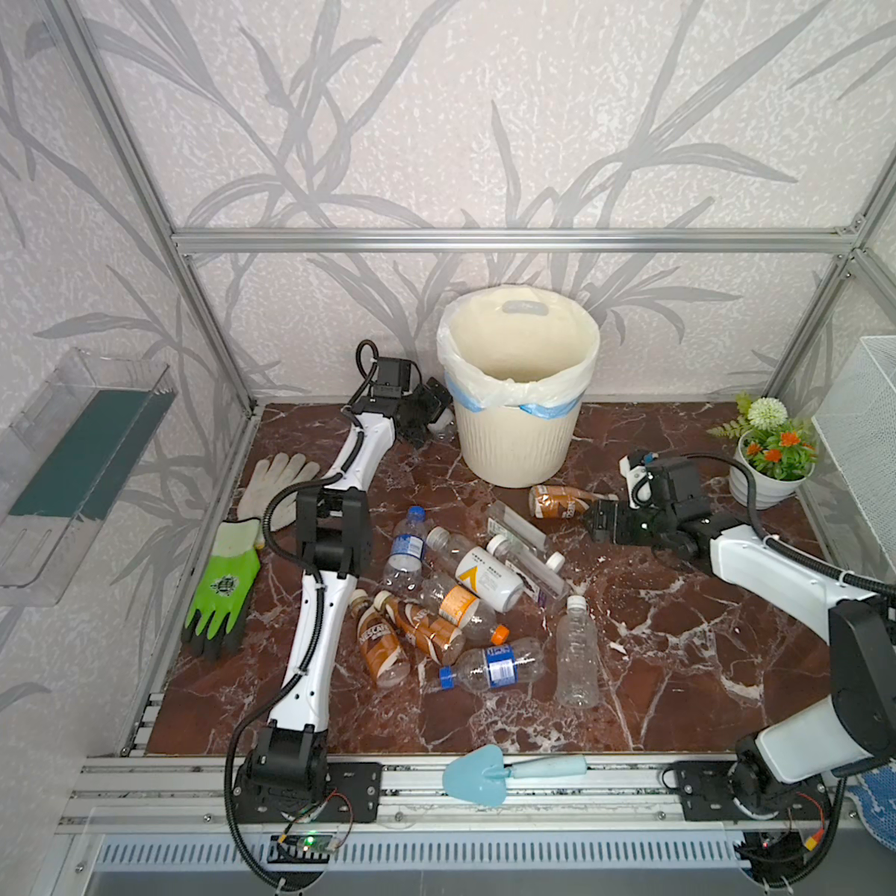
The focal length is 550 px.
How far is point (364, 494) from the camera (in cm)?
74.9
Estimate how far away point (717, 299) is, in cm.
110.5
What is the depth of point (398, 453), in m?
1.151
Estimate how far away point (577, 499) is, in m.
1.010
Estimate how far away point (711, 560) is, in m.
0.654
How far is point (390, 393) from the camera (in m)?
0.965
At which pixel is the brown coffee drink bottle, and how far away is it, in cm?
(546, 501), 100.1 cm
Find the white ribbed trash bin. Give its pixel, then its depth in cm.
(517, 378), 85.7 cm
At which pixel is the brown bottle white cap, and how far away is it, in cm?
(380, 641), 84.2 cm
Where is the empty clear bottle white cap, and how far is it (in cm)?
(576, 621), 89.1 cm
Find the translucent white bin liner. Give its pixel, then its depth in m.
(543, 345), 1.067 m
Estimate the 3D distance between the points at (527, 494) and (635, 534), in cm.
26.7
